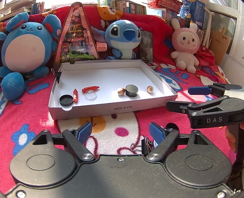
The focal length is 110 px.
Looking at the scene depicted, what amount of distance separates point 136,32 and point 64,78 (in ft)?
0.980

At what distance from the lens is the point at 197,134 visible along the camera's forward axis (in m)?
0.082

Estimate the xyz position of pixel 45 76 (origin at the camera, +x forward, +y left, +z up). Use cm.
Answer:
(32.6, 26.3, 6.6)

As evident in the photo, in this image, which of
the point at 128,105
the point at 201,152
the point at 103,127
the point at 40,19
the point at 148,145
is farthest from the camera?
the point at 40,19

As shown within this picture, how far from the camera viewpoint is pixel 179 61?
1.757ft

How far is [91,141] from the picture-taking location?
18.1 cm

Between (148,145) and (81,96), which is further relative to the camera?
(81,96)

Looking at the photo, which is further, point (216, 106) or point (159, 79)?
point (159, 79)

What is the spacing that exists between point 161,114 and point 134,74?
0.617 feet

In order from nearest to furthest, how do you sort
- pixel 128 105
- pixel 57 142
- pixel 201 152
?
pixel 201 152 < pixel 57 142 < pixel 128 105

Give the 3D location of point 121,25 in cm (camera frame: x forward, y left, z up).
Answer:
(35.3, -0.1, 25.2)

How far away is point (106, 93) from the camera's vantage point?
29.2cm

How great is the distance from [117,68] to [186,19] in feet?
1.973

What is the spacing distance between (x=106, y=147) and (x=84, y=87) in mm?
181

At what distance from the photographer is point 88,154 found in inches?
2.41

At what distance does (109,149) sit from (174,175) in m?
0.152

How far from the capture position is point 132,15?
448mm

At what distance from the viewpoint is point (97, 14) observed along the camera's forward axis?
1.269ft

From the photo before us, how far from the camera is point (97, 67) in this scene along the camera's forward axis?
0.394 metres

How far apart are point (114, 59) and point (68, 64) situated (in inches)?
6.68

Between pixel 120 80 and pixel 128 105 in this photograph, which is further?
pixel 120 80

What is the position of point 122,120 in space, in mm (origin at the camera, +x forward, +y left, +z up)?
(231, -2, -51)

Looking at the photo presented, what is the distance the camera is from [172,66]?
533 millimetres
